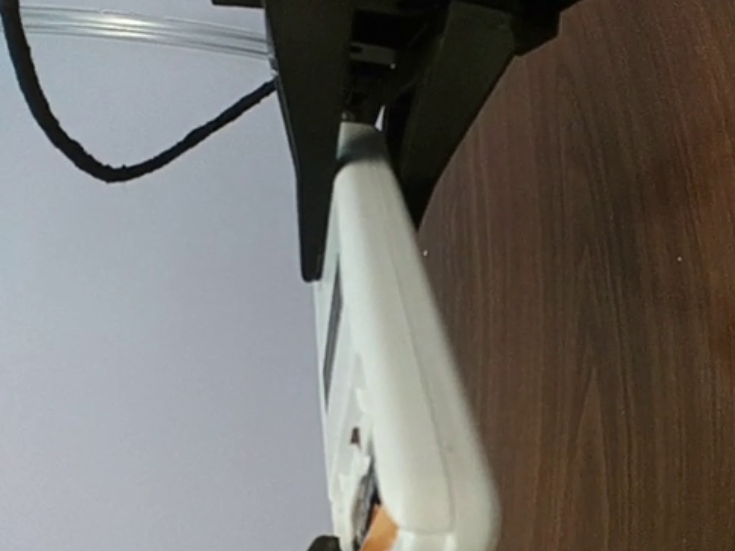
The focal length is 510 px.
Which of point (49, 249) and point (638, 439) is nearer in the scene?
point (638, 439)

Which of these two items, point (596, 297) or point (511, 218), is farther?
point (511, 218)

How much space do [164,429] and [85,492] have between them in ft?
0.483

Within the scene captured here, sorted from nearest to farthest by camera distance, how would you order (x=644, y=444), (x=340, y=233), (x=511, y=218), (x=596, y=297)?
1. (x=340, y=233)
2. (x=644, y=444)
3. (x=596, y=297)
4. (x=511, y=218)

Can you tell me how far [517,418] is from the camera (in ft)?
1.191

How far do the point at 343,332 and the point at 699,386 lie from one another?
0.697ft

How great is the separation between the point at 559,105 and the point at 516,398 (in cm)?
22.9

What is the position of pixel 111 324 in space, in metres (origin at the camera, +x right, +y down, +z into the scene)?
(-0.349, 0.064, 0.634)

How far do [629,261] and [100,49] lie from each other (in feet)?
2.727

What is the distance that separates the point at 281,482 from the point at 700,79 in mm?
650

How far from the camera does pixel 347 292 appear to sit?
89 millimetres

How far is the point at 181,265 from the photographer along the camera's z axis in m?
0.681

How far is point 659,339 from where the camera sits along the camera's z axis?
0.244 m

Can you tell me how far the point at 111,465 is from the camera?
23.25 inches

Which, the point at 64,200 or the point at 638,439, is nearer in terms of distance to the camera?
the point at 638,439

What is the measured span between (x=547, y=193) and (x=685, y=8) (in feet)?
0.563

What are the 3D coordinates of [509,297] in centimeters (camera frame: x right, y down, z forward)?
(11.5, 1.7, 39.9)

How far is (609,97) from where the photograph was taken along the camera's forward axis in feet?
0.991

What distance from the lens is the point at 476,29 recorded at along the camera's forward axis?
106 mm

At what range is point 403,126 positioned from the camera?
12.3cm

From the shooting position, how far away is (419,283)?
0.086 m

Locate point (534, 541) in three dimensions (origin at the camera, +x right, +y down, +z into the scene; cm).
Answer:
(11.7, 18.7, 31.2)

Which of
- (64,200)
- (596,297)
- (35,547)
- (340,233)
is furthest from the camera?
(64,200)
